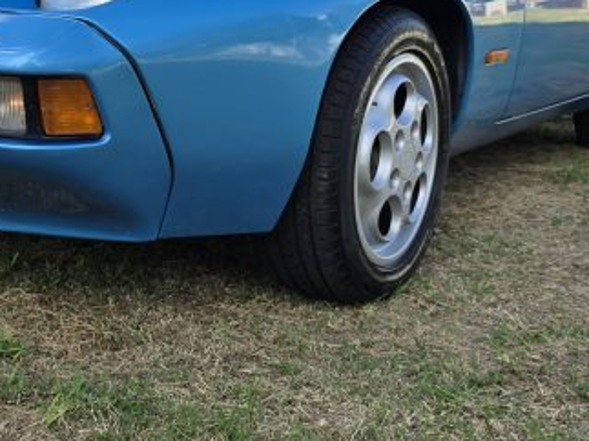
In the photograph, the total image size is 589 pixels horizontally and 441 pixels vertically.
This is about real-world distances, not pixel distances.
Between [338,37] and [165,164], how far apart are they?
19.1 inches

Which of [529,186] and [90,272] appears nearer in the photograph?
[90,272]

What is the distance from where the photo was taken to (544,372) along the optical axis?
2.09 meters

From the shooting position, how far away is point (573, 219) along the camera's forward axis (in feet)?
10.9

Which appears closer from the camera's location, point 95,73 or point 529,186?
point 95,73

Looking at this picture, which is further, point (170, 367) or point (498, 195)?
point (498, 195)

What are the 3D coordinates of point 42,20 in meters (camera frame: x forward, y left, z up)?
(1.75, 0.42, 0.33)

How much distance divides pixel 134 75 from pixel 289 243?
2.05 ft

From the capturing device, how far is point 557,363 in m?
2.14

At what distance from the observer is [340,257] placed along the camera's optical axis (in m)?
2.29

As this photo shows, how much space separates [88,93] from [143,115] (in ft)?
0.37

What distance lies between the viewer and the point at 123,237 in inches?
76.6

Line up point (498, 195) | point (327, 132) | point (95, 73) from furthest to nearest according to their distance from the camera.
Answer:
point (498, 195) > point (327, 132) > point (95, 73)

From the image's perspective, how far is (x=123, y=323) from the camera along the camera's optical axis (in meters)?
2.17

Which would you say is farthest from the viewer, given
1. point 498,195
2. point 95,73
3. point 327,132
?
point 498,195

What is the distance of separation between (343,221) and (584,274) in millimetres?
795

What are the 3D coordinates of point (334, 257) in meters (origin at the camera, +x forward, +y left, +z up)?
(2.28, -0.08, -0.08)

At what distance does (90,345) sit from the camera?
205 cm

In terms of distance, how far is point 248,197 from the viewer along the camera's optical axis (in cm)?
209

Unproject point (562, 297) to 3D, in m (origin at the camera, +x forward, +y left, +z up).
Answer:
(2.55, -0.60, -0.17)

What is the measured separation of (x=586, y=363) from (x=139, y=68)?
3.40ft

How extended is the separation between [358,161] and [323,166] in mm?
120

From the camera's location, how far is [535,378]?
2060 mm
